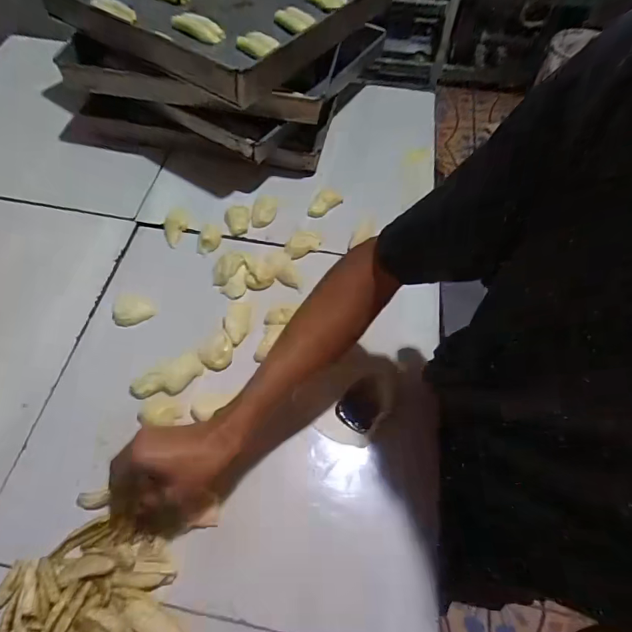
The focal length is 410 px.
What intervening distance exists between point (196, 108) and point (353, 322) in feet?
1.580

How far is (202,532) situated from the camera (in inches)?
17.20

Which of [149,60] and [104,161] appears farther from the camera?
[104,161]

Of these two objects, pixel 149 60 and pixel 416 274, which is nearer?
pixel 416 274

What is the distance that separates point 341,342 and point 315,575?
251 millimetres

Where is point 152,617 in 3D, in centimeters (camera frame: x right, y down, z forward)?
(-16.1, 29.4, 38.9)

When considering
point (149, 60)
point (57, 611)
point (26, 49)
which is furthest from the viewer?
point (26, 49)

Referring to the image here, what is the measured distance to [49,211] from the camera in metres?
0.677

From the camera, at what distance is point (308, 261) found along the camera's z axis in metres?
0.657

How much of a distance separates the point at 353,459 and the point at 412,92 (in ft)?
2.816

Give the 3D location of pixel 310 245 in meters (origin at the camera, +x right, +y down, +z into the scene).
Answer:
(-0.012, -0.113, 0.667)

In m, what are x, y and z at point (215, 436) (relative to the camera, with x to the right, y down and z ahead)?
(-0.098, 0.116, 0.390)

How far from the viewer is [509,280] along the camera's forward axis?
0.409m

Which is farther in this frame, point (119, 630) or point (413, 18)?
point (413, 18)

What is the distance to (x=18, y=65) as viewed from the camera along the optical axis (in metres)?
0.807

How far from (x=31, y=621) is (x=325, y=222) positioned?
0.640 m

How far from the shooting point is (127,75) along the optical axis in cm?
66.5

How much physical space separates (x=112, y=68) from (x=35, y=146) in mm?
288

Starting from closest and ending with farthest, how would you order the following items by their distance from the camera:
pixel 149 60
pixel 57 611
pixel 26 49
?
pixel 57 611 < pixel 149 60 < pixel 26 49

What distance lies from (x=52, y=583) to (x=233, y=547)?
18.5 cm

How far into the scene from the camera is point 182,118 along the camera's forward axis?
2.299 feet

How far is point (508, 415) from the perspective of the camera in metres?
0.461

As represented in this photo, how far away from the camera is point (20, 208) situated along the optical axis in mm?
660
